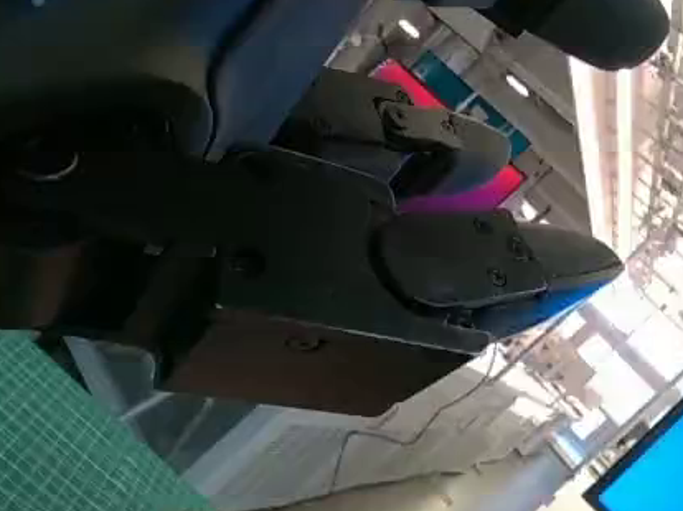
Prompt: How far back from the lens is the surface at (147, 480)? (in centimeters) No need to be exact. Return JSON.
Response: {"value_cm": 45}

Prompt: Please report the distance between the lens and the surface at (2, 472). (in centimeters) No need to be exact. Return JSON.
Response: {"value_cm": 36}

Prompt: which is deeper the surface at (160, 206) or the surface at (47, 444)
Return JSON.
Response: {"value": "surface at (47, 444)"}

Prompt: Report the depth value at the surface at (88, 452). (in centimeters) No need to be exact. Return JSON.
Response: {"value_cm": 43}

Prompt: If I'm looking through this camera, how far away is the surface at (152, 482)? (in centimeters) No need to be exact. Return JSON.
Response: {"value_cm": 46}

